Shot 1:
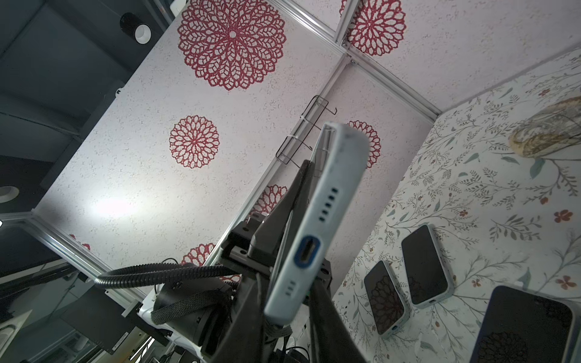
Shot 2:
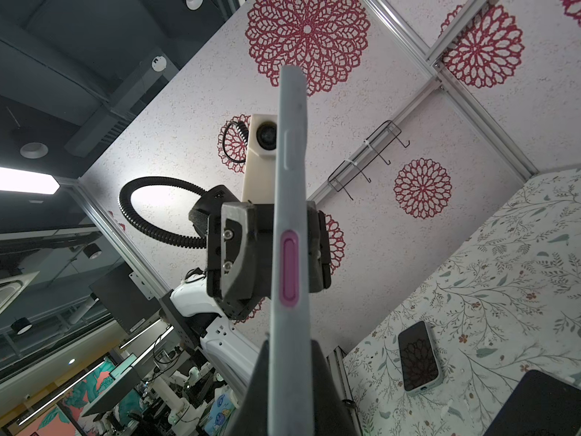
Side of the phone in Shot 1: right.
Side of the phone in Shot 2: right.
